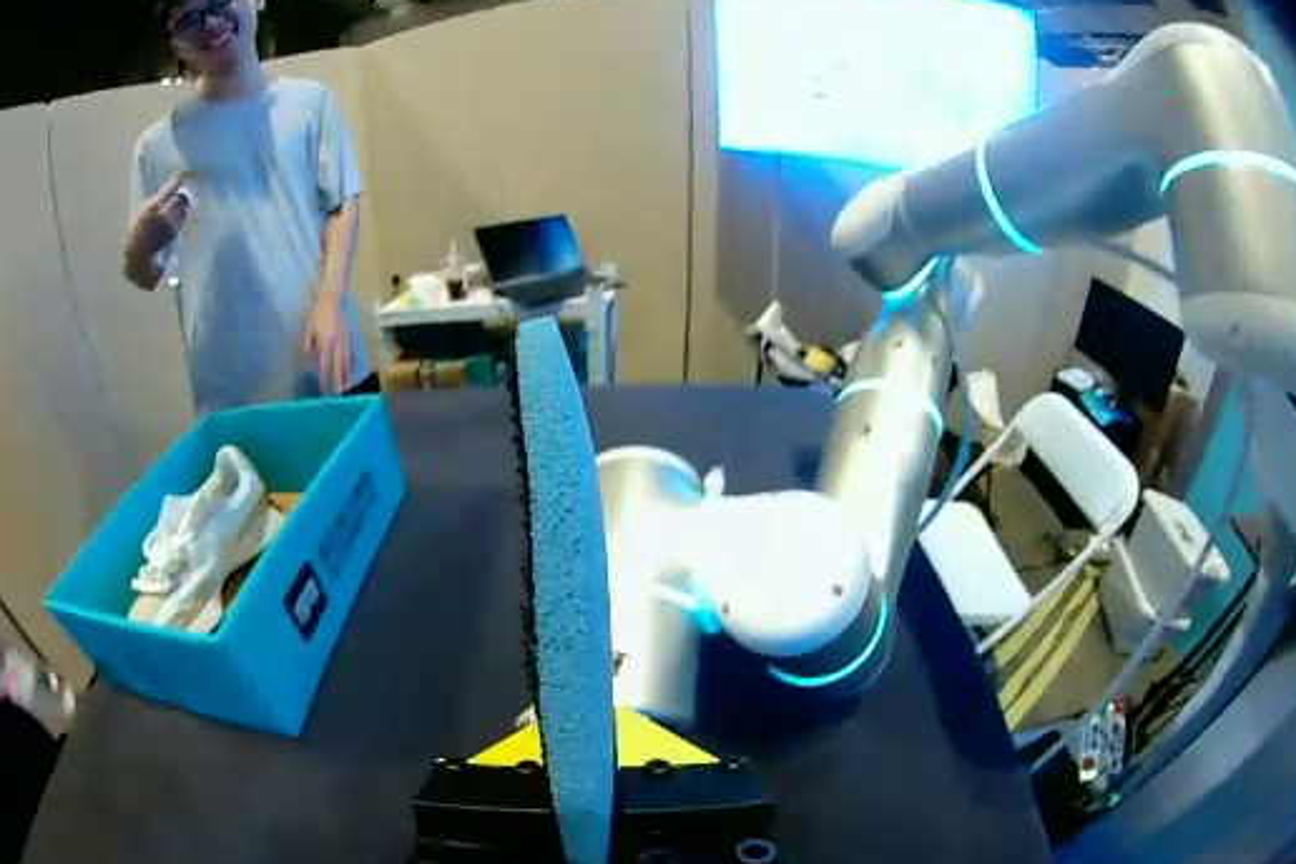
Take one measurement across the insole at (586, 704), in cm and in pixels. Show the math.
True size ≈ 1.1 cm
Opposite edges: (539, 708), (614, 703)
Apparent size = sqrt((614 - 539)^2 + (708 - 703)^2) = 75 px
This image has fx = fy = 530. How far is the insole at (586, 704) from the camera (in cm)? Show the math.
Distance = focal length * true size / apparent size = 530 * 1.1 / 75 = 7.8 cm
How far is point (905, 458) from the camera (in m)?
0.357
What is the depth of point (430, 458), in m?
0.736
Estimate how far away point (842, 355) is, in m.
1.739
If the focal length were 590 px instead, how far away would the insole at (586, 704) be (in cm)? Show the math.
Distance = focal length * true size / apparent size = 590 * 1.1 / 75 = 8.7 cm
